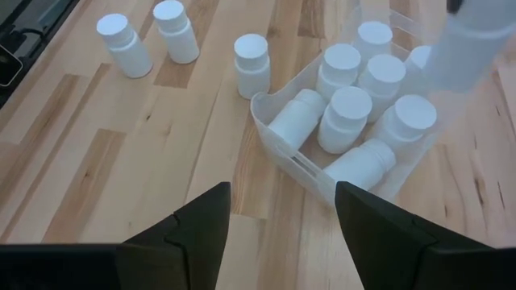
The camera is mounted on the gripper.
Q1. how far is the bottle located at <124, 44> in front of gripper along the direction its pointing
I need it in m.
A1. 0.232

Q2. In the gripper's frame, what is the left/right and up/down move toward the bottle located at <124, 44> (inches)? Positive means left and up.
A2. +6.7, +2.4

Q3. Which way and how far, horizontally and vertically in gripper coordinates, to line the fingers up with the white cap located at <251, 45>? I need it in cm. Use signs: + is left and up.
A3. +1.9, +5.9

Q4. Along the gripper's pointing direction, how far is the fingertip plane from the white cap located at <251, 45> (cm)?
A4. 19.7

